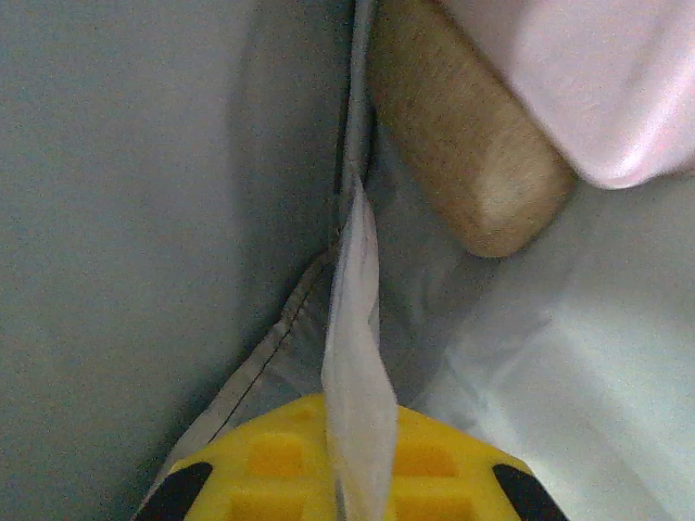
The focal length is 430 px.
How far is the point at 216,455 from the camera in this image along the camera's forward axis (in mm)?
66

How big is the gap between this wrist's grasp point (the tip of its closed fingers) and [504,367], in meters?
0.07

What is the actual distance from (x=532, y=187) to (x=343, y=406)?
0.10 m

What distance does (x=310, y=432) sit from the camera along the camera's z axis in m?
0.07

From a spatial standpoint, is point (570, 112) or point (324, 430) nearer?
point (324, 430)

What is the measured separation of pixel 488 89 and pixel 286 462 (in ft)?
0.42

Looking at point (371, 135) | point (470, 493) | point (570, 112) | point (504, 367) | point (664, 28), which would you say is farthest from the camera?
point (371, 135)

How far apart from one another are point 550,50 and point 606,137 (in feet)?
0.10

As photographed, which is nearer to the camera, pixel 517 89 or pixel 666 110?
pixel 666 110

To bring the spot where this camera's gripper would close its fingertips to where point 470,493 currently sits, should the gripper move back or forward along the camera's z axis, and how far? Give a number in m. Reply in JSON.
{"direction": "back", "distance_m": 0.036}

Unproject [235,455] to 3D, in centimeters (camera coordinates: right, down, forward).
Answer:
(-1.8, 3.1, 6.6)

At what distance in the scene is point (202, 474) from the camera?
6.1 cm

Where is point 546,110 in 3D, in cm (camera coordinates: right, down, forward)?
(5.7, -4.3, 12.4)

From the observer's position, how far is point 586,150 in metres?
0.11

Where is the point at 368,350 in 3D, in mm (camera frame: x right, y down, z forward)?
(3, 16, 71)

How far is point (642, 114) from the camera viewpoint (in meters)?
0.10

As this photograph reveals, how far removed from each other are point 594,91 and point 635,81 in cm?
1.0

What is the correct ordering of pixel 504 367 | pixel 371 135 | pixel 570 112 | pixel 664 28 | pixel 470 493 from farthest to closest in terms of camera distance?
pixel 371 135
pixel 504 367
pixel 570 112
pixel 664 28
pixel 470 493

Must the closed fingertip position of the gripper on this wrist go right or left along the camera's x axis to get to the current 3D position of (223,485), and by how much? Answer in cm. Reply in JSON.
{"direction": "left", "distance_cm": 1.8}

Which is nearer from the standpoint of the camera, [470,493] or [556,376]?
[470,493]

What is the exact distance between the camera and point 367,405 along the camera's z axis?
2.60 inches

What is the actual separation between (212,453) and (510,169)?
117mm

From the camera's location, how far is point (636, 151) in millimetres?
102

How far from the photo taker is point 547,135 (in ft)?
0.41

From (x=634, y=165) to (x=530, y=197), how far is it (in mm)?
32

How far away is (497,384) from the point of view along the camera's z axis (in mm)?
141

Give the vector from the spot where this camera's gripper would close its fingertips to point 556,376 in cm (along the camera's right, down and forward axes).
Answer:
(5.9, -0.1, 2.8)
